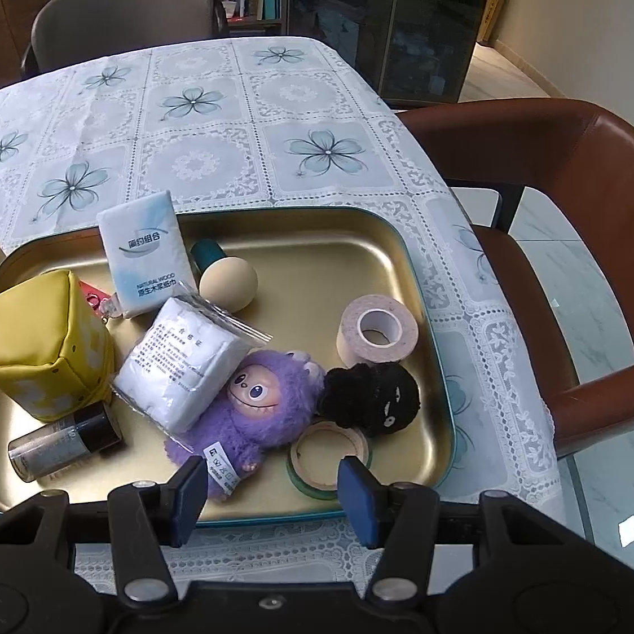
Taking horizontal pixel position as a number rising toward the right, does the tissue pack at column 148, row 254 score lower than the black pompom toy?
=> yes
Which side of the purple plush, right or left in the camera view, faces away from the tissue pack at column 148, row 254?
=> right
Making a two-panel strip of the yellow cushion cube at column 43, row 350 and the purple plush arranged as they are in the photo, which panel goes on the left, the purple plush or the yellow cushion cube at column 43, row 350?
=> the yellow cushion cube
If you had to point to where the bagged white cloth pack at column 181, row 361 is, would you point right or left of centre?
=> left
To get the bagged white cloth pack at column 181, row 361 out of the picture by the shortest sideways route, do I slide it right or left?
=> left
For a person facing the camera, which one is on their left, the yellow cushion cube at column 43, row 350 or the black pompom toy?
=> the black pompom toy
